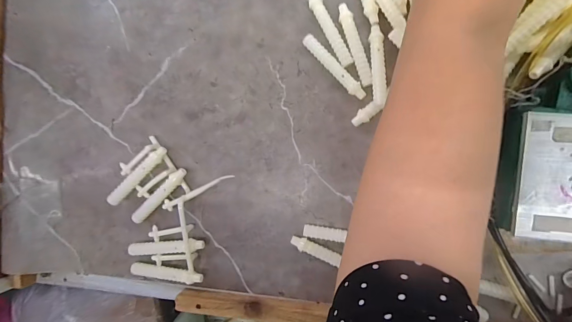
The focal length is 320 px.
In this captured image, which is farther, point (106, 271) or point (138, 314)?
point (138, 314)

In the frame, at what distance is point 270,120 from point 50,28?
1.009ft

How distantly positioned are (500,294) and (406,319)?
272 millimetres

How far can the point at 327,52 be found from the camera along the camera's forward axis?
0.366 metres

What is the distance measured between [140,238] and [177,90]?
195mm

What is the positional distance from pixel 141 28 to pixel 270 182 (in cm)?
25.3

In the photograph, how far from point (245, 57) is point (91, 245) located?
12.44 inches

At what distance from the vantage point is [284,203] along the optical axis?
38.8 centimetres

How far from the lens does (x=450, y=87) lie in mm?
193

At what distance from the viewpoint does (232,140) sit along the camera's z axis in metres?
0.397

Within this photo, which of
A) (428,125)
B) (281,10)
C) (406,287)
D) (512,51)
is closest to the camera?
(406,287)

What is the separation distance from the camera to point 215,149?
0.402m

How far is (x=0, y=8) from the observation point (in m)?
0.390

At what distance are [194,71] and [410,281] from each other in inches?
13.50

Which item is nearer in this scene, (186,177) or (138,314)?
(186,177)

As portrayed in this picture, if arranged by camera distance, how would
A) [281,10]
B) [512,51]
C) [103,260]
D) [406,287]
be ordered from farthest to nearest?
[103,260], [281,10], [512,51], [406,287]

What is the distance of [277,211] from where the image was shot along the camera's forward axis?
1.277ft

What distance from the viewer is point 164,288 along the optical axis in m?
0.428

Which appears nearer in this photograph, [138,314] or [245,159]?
[245,159]

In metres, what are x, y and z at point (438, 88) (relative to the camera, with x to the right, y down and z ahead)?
(0.092, -0.044, 0.194)

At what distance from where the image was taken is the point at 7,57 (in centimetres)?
39.1

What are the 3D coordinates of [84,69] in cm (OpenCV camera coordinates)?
(-26.1, -11.8, 41.6)

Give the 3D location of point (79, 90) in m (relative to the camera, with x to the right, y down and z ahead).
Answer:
(-0.267, -0.091, 0.415)
